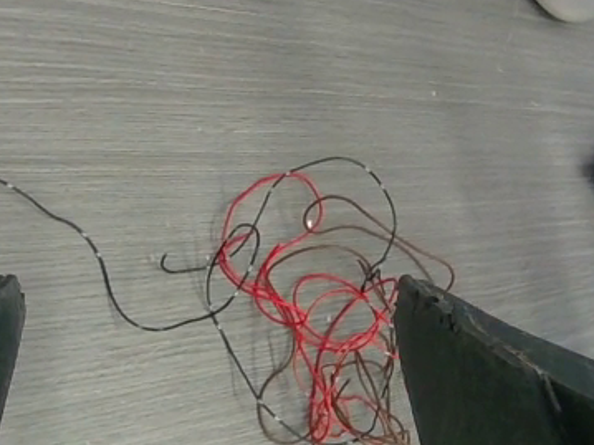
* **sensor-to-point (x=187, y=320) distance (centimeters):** 36.1
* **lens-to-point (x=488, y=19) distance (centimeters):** 58.6
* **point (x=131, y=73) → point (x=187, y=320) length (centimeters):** 14.4
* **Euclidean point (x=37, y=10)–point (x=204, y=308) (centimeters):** 18.9
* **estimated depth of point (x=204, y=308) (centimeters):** 36.8
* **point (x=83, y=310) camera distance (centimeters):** 32.5
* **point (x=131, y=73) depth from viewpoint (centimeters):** 36.5
